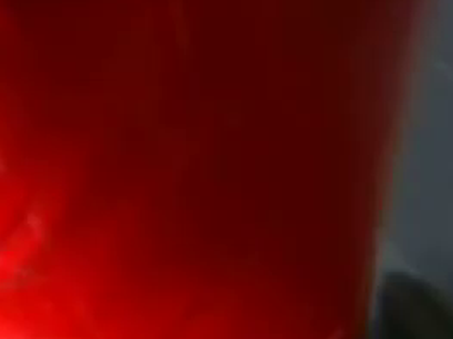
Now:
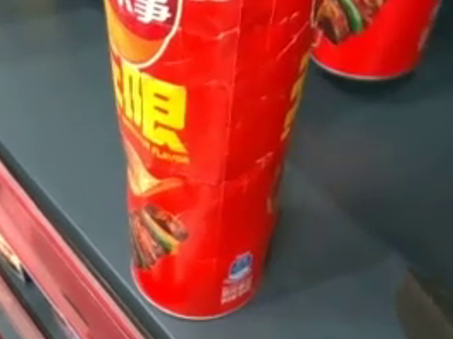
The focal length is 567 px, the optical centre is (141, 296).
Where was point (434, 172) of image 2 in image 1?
out of view
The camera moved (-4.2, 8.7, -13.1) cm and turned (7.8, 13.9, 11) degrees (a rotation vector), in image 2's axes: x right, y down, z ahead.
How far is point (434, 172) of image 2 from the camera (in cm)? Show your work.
Match in image 1: out of view, so can't triangulate
Depth by eye ≈ 32.5 cm
